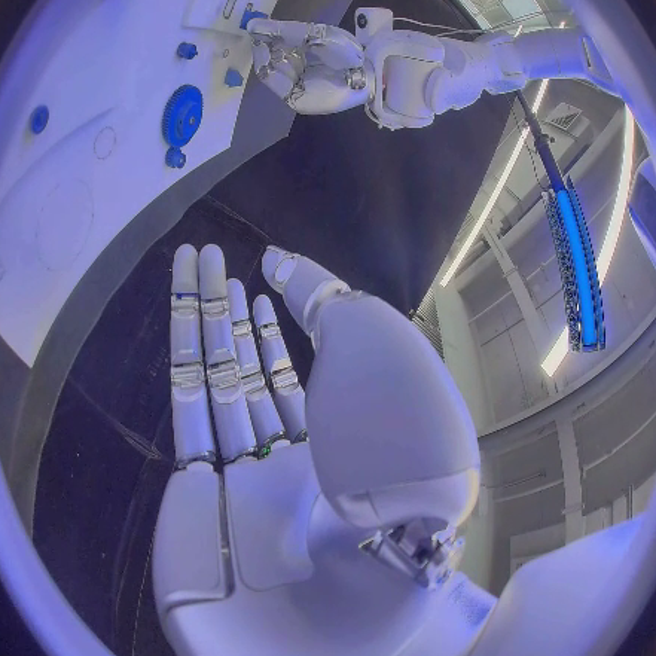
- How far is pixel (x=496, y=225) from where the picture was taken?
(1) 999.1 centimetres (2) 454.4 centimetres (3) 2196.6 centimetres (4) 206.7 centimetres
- 4
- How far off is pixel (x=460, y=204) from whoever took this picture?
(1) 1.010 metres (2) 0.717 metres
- 1
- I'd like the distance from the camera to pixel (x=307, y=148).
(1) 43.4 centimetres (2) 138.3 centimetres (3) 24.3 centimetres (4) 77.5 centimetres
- 4
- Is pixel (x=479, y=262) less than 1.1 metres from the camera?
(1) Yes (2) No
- 2
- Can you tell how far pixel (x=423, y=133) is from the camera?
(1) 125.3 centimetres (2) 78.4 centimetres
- 2
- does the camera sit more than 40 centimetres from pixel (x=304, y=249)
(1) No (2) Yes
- 2
